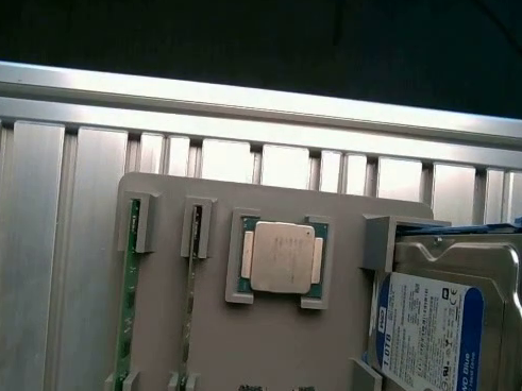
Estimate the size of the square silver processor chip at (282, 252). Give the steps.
Physical span ~ 4.3 cm
Opposite edges: (280, 293), (285, 223)
Span in pixels = sqrt((285 - 280)**2 + (293 - 223)**2) = 70 px
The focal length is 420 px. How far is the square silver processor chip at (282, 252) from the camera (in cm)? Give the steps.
Distance = focal length * physical span / span in pixels = 420 * 4.3 / 70 = 25.8 cm
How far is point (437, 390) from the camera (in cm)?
18.5
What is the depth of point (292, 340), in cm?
27.2
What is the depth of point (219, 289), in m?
0.267
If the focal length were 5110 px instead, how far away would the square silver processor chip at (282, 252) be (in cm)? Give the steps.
Distance = focal length * physical span / span in pixels = 5110 * 4.3 / 70 = 313.9 cm
